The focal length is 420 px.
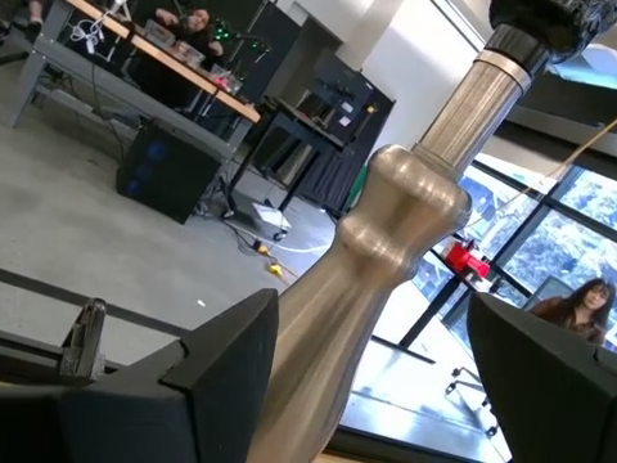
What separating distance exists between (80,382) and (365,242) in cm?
22.4

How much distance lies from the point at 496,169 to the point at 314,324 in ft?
15.01

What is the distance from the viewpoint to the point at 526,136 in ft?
13.44

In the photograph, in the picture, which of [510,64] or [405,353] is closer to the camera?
[510,64]

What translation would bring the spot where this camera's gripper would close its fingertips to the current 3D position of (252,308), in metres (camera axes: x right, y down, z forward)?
(-0.029, -0.003, -0.016)

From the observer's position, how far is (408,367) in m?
2.86

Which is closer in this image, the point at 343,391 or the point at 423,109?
the point at 343,391

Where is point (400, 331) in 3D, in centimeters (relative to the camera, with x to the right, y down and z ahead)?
(74.2, 80.1, 329.9)

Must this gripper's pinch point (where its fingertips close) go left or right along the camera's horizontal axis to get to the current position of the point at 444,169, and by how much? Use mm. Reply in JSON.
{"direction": "right", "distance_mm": 28}

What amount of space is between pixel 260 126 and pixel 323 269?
335.1cm

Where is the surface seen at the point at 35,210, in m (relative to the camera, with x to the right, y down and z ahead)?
(-1.225, -0.095, 1.931)

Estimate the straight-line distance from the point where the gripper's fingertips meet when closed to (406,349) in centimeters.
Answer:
321.2

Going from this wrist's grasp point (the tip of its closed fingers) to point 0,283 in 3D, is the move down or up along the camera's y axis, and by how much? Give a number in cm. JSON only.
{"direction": "down", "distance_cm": 15.8}

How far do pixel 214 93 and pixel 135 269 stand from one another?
1244mm

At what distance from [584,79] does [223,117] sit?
2.92 meters

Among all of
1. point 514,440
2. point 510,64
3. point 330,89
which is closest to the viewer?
point 514,440

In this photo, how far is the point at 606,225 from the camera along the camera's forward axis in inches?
131.32

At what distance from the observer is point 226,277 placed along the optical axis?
244.6cm

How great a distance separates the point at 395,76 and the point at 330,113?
1.61 meters

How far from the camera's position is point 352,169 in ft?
14.21

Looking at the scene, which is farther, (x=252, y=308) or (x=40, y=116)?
(x=40, y=116)

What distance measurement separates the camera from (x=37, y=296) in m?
1.51

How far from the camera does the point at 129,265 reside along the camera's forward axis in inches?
78.14

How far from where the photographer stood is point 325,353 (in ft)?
0.47

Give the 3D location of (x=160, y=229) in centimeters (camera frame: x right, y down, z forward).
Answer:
(-85.7, -1.0, 246.5)

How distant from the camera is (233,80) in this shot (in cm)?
279.1

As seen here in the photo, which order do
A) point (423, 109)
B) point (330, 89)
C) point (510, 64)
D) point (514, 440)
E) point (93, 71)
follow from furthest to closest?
point (423, 109), point (330, 89), point (93, 71), point (510, 64), point (514, 440)
